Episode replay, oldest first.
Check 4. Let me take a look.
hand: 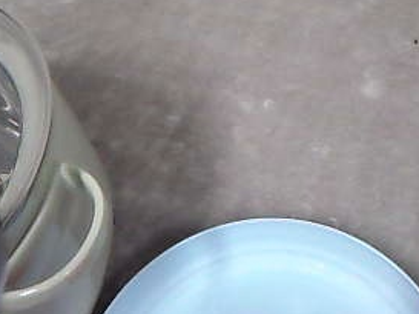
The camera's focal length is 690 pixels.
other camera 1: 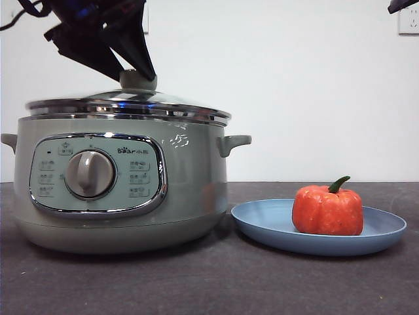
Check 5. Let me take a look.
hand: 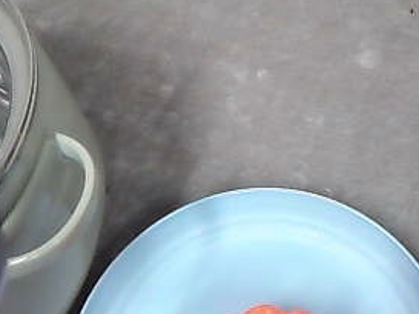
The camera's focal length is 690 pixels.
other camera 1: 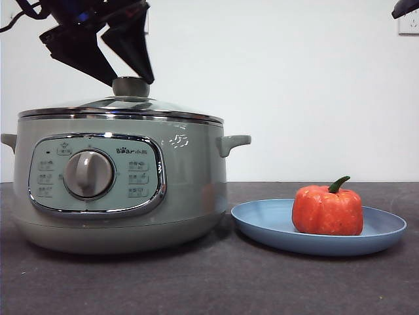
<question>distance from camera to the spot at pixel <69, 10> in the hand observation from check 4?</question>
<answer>about 58.6 centimeters</answer>
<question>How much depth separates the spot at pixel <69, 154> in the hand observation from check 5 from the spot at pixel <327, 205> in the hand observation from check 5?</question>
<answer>about 6.1 centimeters</answer>
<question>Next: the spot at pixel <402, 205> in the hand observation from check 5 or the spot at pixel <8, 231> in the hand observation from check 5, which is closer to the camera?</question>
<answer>the spot at pixel <8, 231> in the hand observation from check 5</answer>
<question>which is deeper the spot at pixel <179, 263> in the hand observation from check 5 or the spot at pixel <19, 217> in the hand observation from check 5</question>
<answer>the spot at pixel <179, 263> in the hand observation from check 5</answer>
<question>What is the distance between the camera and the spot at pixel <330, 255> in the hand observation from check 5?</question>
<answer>about 40.1 centimeters</answer>
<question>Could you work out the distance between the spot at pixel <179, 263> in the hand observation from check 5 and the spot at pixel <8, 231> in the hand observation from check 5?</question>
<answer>about 12.7 centimeters</answer>
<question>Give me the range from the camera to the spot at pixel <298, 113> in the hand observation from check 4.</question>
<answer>about 48.5 centimeters</answer>
